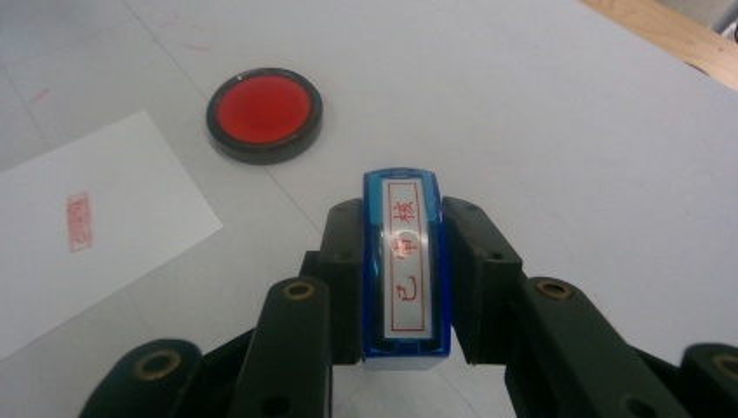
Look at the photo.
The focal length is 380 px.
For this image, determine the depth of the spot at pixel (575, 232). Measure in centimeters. 20.8 cm.
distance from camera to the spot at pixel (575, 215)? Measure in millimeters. 214 mm.
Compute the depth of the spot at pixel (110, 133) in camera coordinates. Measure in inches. 9.0 in.
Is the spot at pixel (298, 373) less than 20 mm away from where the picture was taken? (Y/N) N.
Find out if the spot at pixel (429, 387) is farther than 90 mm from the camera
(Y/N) Y.
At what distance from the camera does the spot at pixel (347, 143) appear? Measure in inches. 9.1 in.
